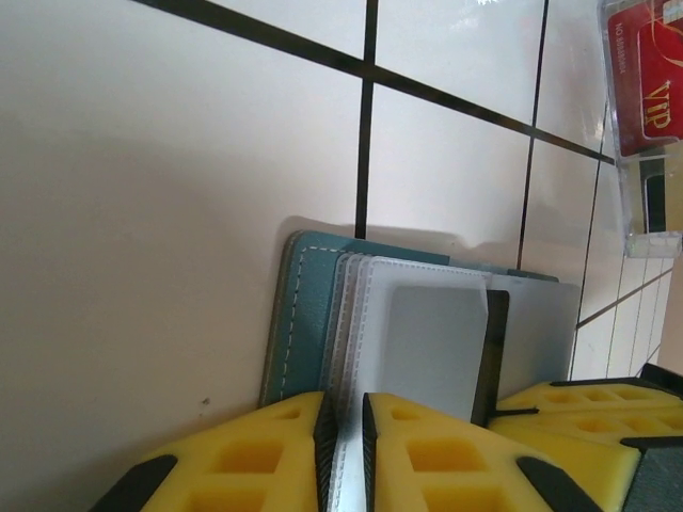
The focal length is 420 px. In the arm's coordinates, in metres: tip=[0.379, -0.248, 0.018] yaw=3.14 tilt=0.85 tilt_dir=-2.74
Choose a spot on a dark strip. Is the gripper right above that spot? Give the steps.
Dark strip: pixel (491, 351)
Going straight down, the gripper lands at: (345, 412)
Error right in the picture ~ 0.062 m
Error up in the picture ~ -0.002 m
Picture right, in the arm's axes = (cos(yaw), sin(yaw)) = (cos(3.14), sin(3.14)) = (-1.000, 0.002)
Picture up, in the arm's axes = (-sin(yaw), cos(yaw)) = (-0.002, -1.000)
Move = error right * picture right + error up * picture up = 0.062 * (-1.000, 0.002) + (-0.002) * (-0.002, -1.000) = (-0.062, 0.002) m
Target = tip + move = (0.379, -0.248) + (-0.062, 0.002) = (0.317, -0.246) m
Length of the move = sqrt((-0.062)**2 + 0.002**2) = 0.062 m
Lined up (within 0.02 m)? 0.062 >= 0.02, so no
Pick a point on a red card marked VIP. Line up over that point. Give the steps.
Red card marked VIP: pixel (646, 74)
Going straight down, the gripper lands at: (345, 412)
Error right in the picture ~ 0.216 m
Error up in the picture ~ 0.108 m
Picture right, in the arm's axes = (cos(yaw), sin(yaw)) = (cos(3.14), sin(3.14)) = (-1.000, 0.002)
Picture up, in the arm's axes = (-sin(yaw), cos(yaw)) = (-0.002, -1.000)
Move = error right * picture right + error up * picture up = 0.216 * (-1.000, 0.002) + 0.108 * (-0.002, -1.000) = (-0.216, -0.108) m
Target = tip + move = (0.379, -0.248) + (-0.216, -0.108) = (0.163, -0.356) m
Length of the move = sqrt((-0.216)**2 + (-0.108)**2) = 0.241 m
Lined up to begin with (within 0.02 m)? 0.241 >= 0.02, so no
